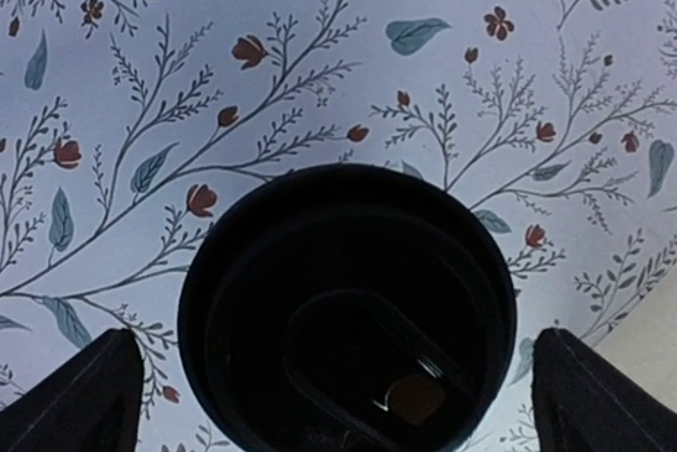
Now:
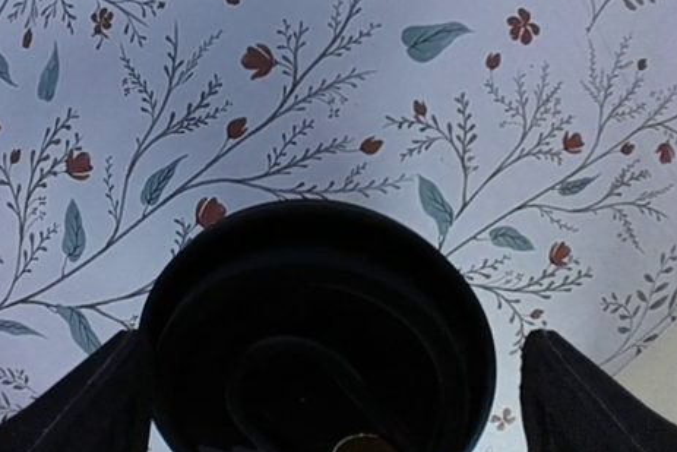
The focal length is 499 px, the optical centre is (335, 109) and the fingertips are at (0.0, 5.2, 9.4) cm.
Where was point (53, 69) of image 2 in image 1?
[41, 58]
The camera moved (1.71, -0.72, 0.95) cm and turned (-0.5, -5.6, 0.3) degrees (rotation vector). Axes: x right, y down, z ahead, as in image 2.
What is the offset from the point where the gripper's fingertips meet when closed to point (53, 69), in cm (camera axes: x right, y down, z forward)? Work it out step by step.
Same point in image 1: (41, 58)
Lens distortion: too large to triangulate
Depth by eye ≈ 23.3 cm
Right of the camera ≈ -14.8 cm
Down from the camera ≈ -2.1 cm
From the fingertips = (right, down, depth) - fingertips = (-14.8, -2.1, 23.3) - (0.0, 5.2, 9.4) = (-14.8, -7.3, 13.9) cm
Between the fingers? no
